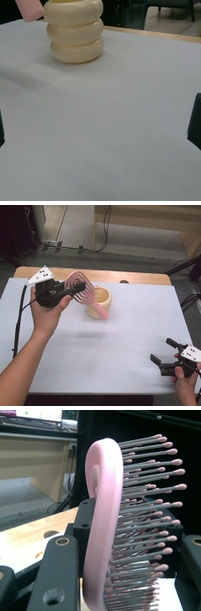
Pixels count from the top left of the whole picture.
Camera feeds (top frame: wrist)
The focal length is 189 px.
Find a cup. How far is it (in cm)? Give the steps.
Pixel: (74, 29)
Edges: (47, 32), (102, 32)
Apparent size = 102 - 47 = 55 px
Real size ~ 9.6 cm
Depth = focal length * real size / apparent size = 189 * 9.6 / 55 = 33.0 cm
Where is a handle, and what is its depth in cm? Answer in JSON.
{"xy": [29, 9], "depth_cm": 24.4}
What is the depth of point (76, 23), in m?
0.30
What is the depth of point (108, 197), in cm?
14.1
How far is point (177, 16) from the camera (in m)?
3.25
